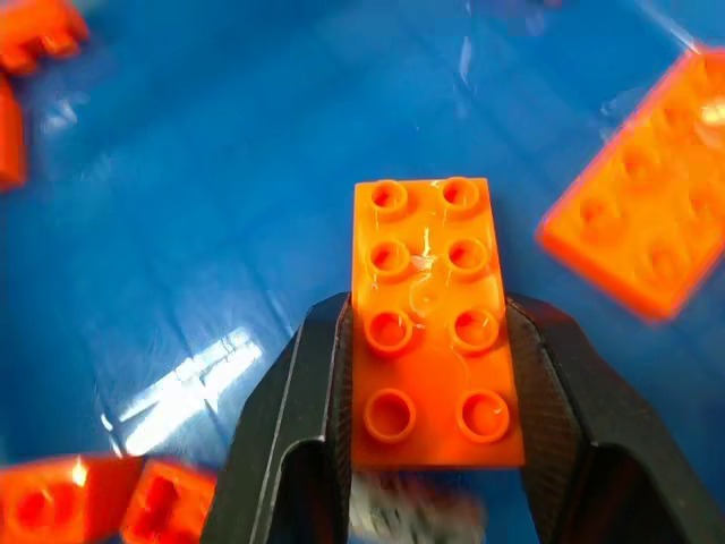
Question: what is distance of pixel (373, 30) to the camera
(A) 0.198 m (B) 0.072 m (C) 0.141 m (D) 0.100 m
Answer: (C) 0.141 m

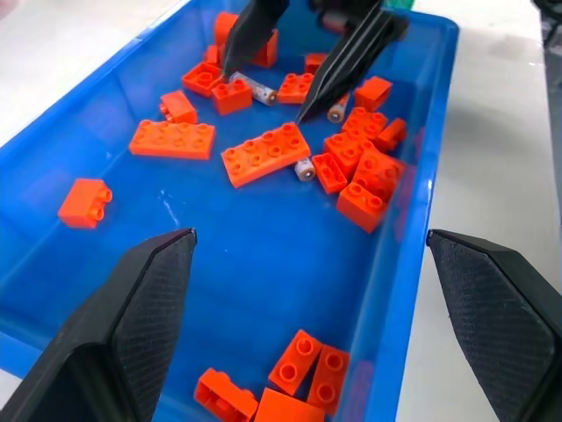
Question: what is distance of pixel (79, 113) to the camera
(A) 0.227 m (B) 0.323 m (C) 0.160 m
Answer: (A) 0.227 m

